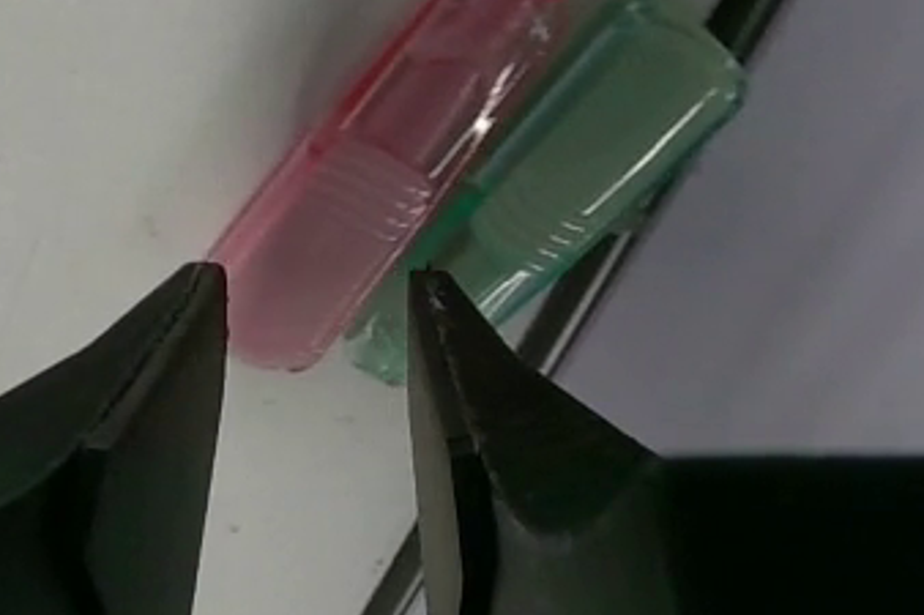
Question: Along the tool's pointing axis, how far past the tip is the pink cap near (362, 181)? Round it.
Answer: That'd be 1 inch.

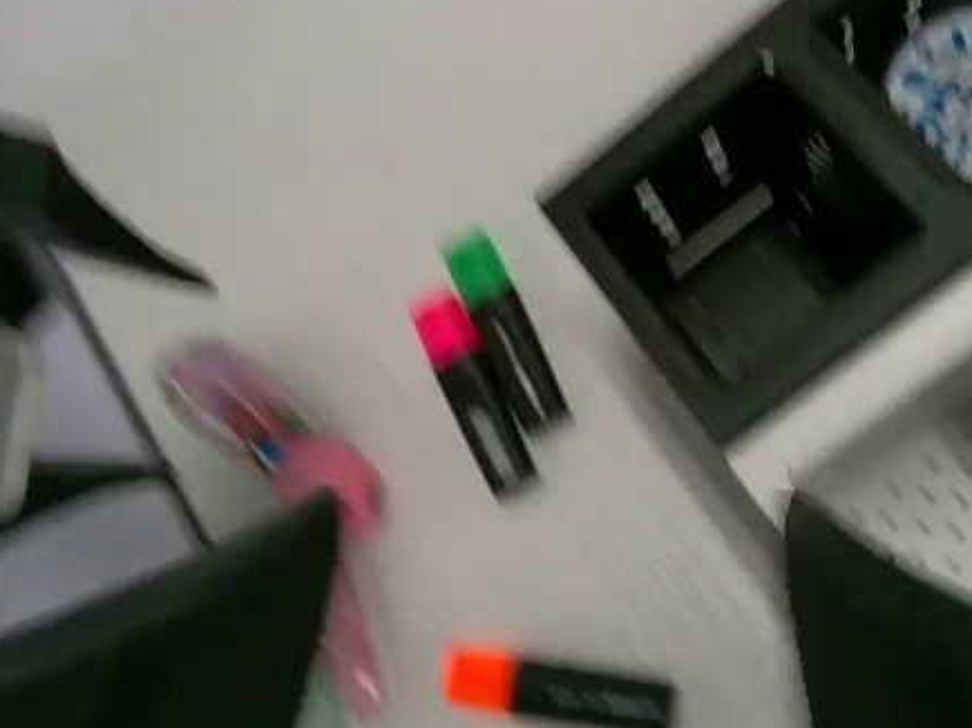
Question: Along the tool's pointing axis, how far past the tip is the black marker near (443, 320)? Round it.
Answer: That'd be 9 inches.

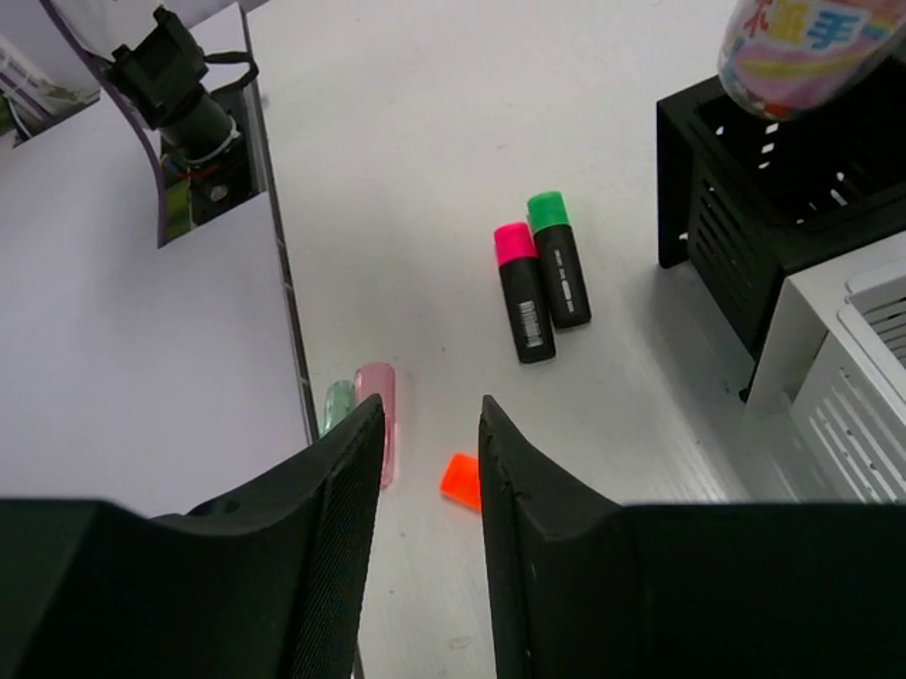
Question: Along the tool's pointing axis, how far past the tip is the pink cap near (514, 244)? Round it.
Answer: That'd be 9 inches.

